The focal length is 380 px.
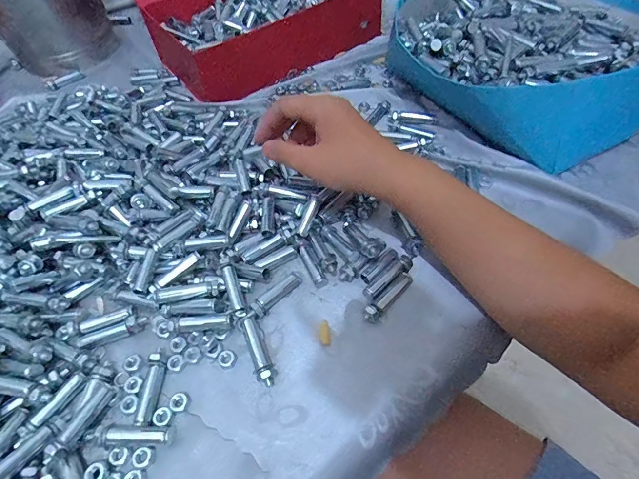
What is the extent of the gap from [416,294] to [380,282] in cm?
3.2

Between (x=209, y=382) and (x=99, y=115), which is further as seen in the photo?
(x=99, y=115)

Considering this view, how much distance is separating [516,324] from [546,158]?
252 mm

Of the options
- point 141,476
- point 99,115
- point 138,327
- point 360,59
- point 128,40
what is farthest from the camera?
point 128,40

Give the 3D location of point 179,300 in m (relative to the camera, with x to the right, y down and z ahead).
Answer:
(-0.115, 0.050, 0.311)

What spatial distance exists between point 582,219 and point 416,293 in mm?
188

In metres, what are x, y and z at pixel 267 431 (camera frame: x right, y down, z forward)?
(-0.036, 0.133, 0.260)

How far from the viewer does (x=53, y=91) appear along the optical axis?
1.775 ft

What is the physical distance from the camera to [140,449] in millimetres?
257

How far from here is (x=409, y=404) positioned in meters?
0.270

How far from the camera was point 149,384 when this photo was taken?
28.1 centimetres

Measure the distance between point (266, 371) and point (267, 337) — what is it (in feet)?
0.107

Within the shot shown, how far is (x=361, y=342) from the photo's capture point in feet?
0.966

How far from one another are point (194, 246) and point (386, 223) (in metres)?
0.179

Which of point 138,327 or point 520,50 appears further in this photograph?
point 520,50

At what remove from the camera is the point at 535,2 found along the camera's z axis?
46.7 centimetres

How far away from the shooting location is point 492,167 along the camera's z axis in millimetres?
388

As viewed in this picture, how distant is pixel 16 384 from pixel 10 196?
0.182 m

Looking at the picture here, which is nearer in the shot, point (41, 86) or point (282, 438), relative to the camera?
point (282, 438)

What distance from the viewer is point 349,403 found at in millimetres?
269

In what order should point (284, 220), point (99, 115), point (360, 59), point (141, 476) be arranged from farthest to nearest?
point (360, 59), point (99, 115), point (284, 220), point (141, 476)

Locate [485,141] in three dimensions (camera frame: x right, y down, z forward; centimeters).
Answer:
(18.5, -10.9, 42.1)

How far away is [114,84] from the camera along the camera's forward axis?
549 mm
